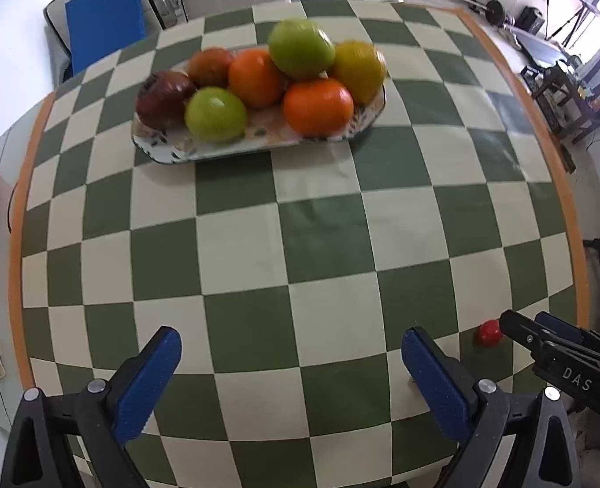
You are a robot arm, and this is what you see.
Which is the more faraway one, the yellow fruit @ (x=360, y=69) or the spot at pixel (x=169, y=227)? The spot at pixel (x=169, y=227) is deeper.
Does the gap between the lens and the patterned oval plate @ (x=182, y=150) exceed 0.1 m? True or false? True
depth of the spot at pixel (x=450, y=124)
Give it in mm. Its depth is about 255 mm.
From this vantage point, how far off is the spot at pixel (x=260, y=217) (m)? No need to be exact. Looks like 0.24 m.
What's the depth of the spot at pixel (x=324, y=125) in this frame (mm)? Roughly 209 mm.
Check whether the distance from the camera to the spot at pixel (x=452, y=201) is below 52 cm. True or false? True
